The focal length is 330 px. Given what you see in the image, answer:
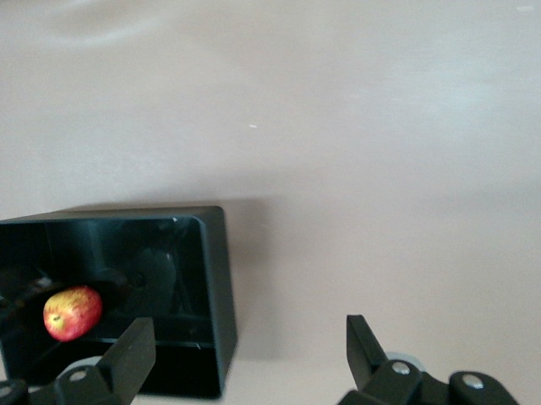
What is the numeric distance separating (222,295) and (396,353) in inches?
10.24

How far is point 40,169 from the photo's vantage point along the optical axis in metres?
0.501

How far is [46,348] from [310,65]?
543 millimetres

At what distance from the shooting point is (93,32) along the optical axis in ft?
1.468

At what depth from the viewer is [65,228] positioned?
496 mm

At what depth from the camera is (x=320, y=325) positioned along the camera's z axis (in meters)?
0.473

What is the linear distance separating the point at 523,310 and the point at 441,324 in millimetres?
100

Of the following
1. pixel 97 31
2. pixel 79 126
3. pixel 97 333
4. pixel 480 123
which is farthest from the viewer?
pixel 97 333

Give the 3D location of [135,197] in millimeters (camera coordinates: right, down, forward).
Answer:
(-202, -10, 482)

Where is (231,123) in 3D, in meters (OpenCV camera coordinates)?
(-0.055, -0.108, 0.438)

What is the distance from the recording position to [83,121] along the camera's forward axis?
1.557ft

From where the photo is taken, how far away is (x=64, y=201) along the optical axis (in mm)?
505

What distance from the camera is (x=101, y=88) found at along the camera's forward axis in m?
0.460

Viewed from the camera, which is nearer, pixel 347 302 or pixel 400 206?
pixel 400 206

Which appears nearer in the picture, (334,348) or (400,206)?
(400,206)

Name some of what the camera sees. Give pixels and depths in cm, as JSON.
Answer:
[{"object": "apple", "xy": [71, 312], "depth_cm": 46.0}, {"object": "box", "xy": [211, 286], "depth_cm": 35.9}]

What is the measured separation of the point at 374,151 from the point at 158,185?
0.303m

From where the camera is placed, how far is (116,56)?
17.61 inches
